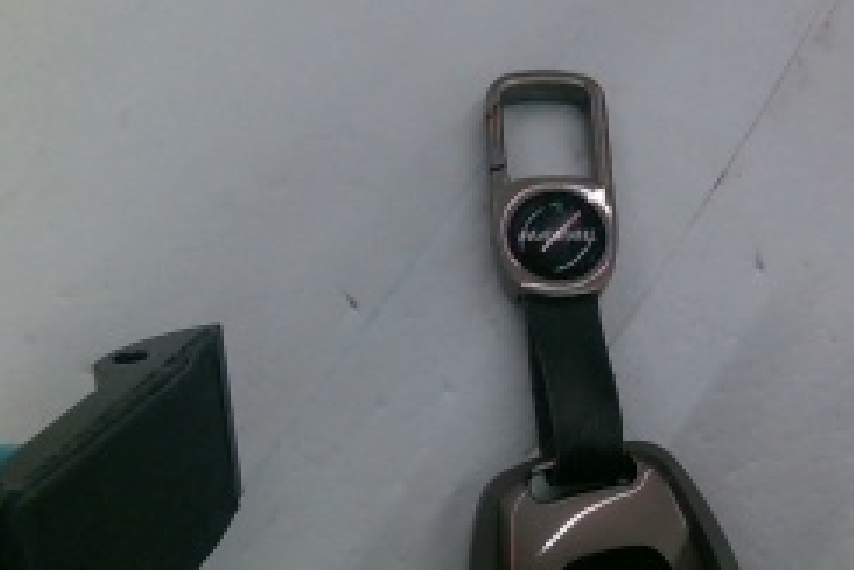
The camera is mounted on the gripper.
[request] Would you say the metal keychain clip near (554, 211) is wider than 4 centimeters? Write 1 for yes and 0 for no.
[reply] 0
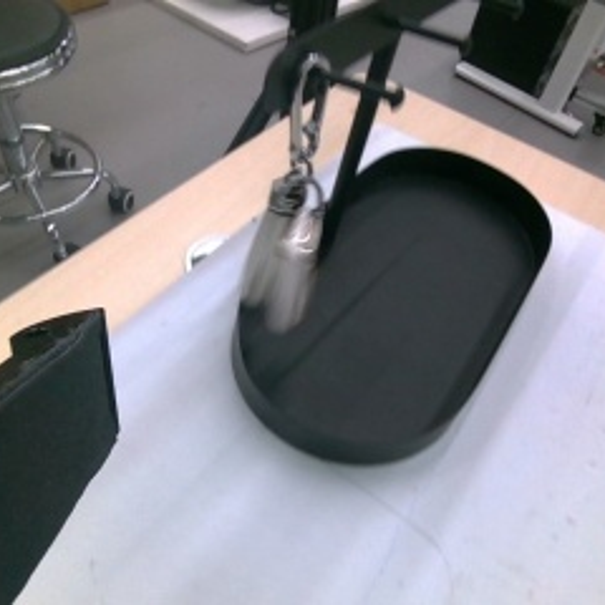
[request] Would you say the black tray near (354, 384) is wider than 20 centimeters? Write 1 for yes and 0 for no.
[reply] 0
